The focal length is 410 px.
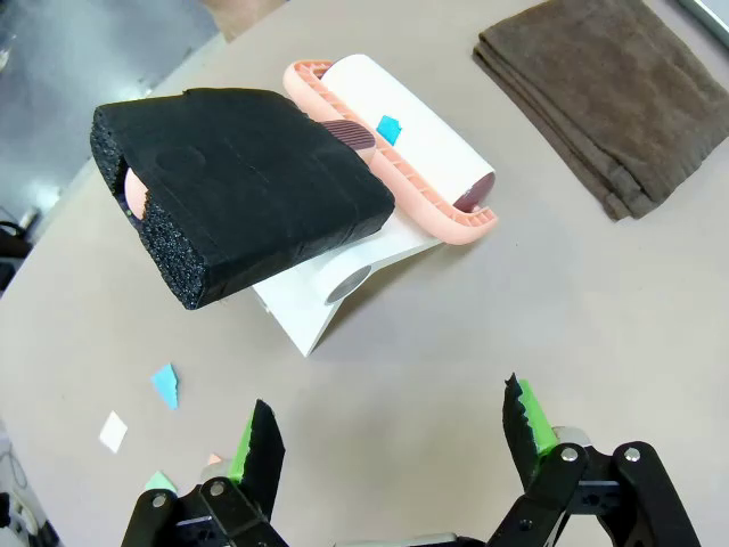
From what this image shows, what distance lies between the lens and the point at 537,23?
9.55 inches

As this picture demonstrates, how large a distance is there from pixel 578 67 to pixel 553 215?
4.58 inches

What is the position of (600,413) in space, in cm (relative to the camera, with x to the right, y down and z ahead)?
(14.0, 7.2, 21.9)

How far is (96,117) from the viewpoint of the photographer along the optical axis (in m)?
0.105

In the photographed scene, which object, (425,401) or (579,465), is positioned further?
(425,401)

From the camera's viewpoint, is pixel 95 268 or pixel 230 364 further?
pixel 95 268

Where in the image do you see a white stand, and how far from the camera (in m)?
(325, 299), 0.163 m

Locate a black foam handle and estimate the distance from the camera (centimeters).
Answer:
(239, 194), 11.1 centimeters

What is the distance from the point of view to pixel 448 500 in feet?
0.746

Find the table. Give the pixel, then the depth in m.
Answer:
(637, 343), 0.220 m

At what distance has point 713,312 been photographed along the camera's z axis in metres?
0.212

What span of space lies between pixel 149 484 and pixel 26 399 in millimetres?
171

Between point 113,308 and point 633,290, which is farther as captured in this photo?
point 113,308

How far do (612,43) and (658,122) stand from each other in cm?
7.4

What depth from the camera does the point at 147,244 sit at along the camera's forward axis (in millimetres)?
102

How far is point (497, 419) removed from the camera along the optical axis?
9.01 inches

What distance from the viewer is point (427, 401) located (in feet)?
0.774

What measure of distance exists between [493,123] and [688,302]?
0.178m

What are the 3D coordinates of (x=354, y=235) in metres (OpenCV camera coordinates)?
(-0.007, -0.022, 0.148)

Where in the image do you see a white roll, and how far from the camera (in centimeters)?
(410,147), 19.1 centimeters

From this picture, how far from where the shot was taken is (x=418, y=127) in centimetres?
19.2

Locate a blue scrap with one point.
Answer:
(388, 128)
